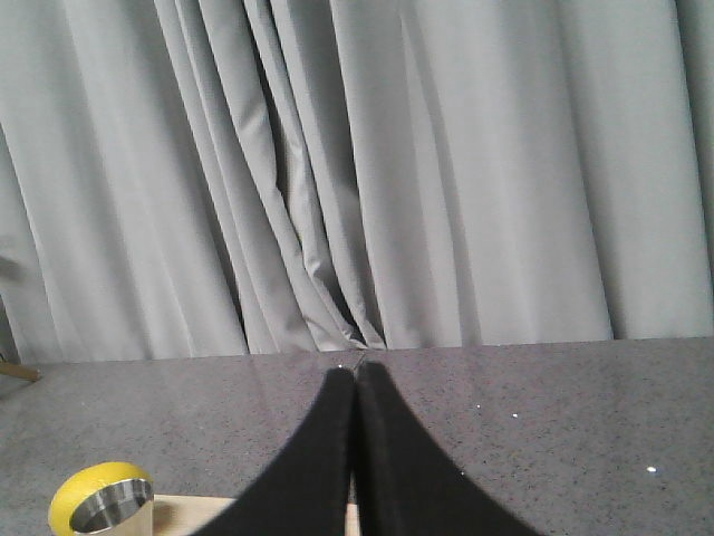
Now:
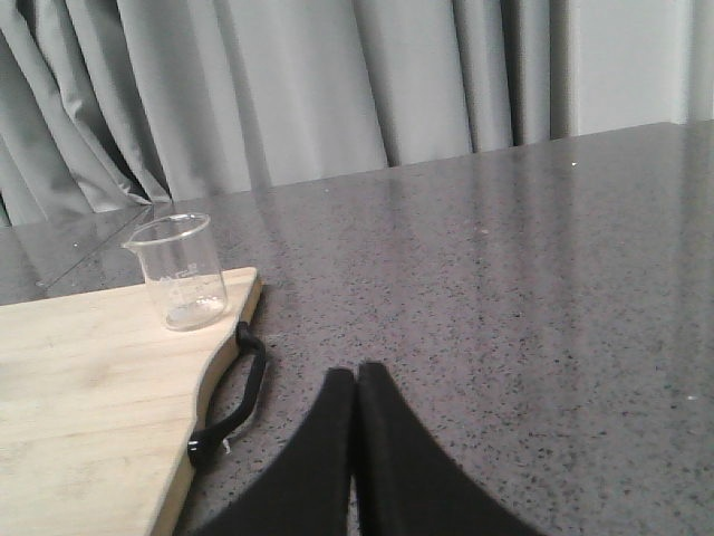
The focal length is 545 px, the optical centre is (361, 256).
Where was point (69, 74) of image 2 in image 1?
[312, 240]
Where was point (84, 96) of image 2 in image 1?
[322, 258]
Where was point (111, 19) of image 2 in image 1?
[352, 196]
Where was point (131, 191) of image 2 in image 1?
[351, 337]
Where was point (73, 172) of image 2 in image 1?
[304, 315]
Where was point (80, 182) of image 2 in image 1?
[309, 323]
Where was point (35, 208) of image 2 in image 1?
[271, 342]
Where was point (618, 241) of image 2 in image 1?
out of view
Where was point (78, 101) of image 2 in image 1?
[317, 262]
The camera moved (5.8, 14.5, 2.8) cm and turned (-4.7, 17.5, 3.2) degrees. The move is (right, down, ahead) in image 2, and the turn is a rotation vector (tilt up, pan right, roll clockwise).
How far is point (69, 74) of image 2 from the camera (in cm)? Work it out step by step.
Same point in image 1: (312, 240)
Lens distortion: small
Without the rotation = (312, 240) rotated by (4.7, -17.5, -3.2) degrees = (131, 200)
Parallax in y = 200 - 74 = 126 px
Pixels from centre = 200 - 256 = -56 px
Depth = (focal length · move down - pixels from centre · move ahead) / parallax = (545 · 14.5 - (-56) · 2.8) / 126 = (7902.5 - (-156.8)) / 126 = 8059.3 / 126 = 64.0 cm
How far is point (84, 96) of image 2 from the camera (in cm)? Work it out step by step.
Same point in image 1: (322, 258)
Lens distortion: small
Without the rotation = (322, 258) rotated by (4.7, -17.5, -3.2) degrees = (144, 219)
Parallax in y = 219 - 96 = 123 px
Pixels from centre = 219 - 256 = -37 px
Depth = (focal length · move down - pixels from centre · move ahead) / parallax = (545 · 14.5 - (-37) · 2.8) / 123 = (7902.5 - (-103.6)) / 123 = 8006.1 / 123 = 65.1 cm
